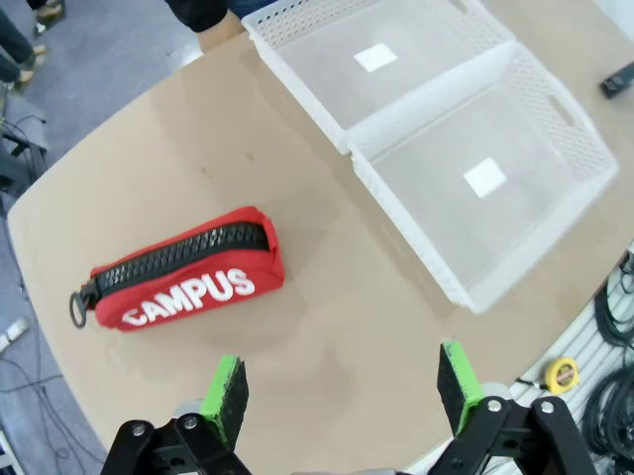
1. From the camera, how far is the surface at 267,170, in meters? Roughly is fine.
0.41 metres
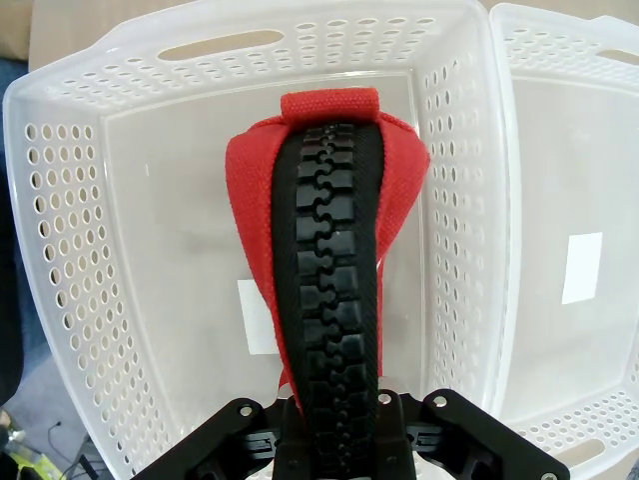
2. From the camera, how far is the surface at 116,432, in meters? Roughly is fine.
0.17 metres
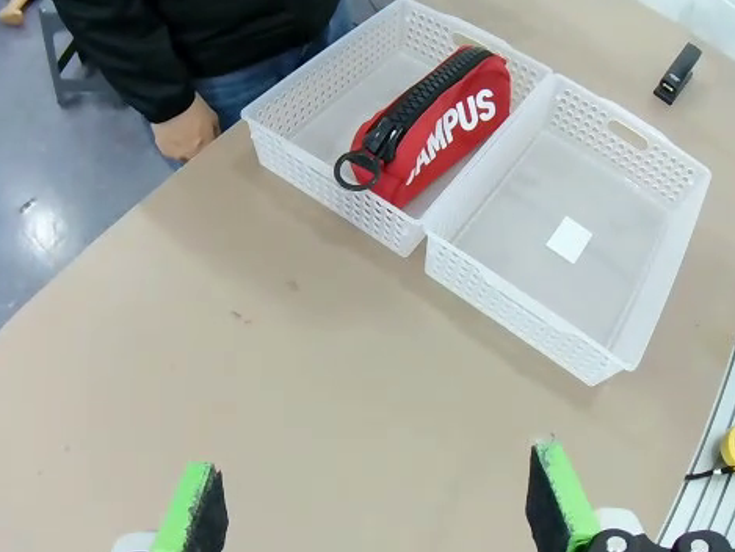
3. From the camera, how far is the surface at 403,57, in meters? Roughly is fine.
0.69 metres
